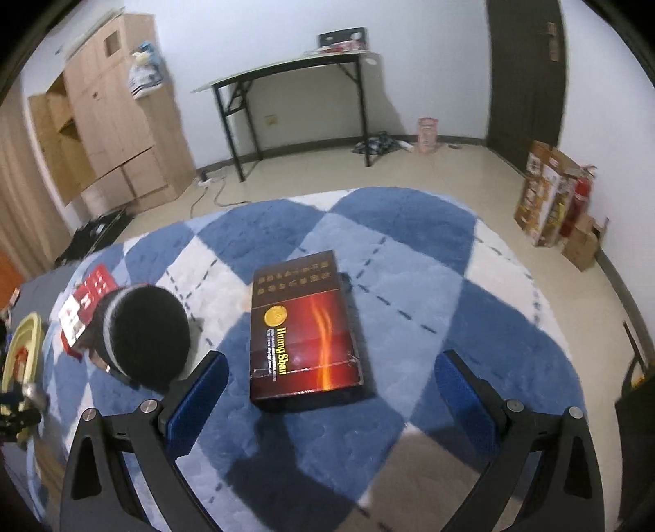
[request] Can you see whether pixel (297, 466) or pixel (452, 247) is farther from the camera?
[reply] pixel (452, 247)
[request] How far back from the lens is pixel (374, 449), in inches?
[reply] about 4.7 inches
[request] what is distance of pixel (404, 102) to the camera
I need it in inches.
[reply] about 66.3 inches
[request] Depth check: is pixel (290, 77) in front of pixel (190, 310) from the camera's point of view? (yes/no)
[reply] no
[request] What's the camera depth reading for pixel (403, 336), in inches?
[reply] about 6.3 inches
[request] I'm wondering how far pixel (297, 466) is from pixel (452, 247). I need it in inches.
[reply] about 7.9 inches
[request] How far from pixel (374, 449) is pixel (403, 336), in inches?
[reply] about 2.9 inches
